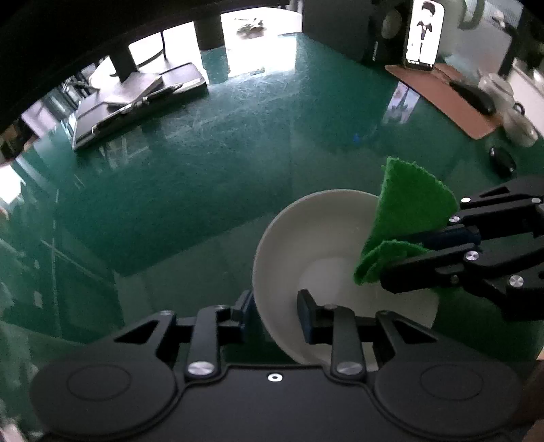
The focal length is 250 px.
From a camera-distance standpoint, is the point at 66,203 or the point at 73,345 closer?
the point at 73,345

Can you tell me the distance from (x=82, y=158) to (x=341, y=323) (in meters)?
0.366

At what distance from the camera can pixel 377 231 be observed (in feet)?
0.447

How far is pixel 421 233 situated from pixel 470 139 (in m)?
0.274

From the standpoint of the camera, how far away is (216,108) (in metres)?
0.283

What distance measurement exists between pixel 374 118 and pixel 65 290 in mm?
396

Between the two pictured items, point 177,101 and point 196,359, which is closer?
point 196,359

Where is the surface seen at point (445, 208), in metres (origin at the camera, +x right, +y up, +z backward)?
(0.104, 0.016, -0.130)

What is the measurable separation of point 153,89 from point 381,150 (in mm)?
328

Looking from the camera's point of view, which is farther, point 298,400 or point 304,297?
point 304,297

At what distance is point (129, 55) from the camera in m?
0.280

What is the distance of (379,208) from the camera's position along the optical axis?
136 mm

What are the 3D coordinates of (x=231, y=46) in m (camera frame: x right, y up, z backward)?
(-0.089, 0.368, -0.386)

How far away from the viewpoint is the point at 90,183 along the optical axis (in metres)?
0.238

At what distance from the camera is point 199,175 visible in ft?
0.763

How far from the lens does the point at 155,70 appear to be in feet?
1.086

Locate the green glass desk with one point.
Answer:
(203,169)

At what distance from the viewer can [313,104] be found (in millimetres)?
281
